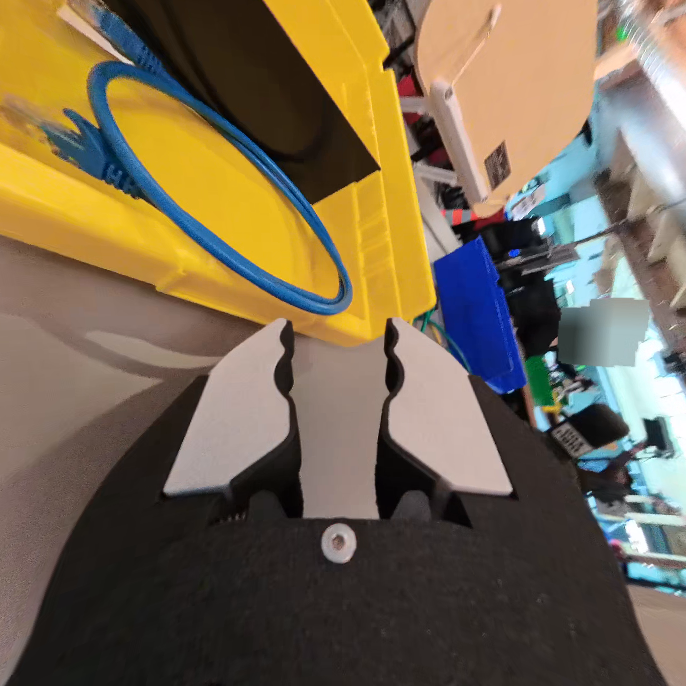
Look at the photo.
What's the depth to the surface at (284, 42), in centimetres? Roughly is fine. Just the number.
17
how much farther is the surface at (493, 145) compared to the surface at (66, 425)
Give it in centimetres. Roughly is fine. Just the number.
34
I'm trying to figure out if the surface at (220, 395) or the surface at (303, 236) is closer to the camera. Which?
surface at (220, 395)
For this image, is the surface at (37, 115) less than 5 centimeters away from the camera? (Y/N)
N
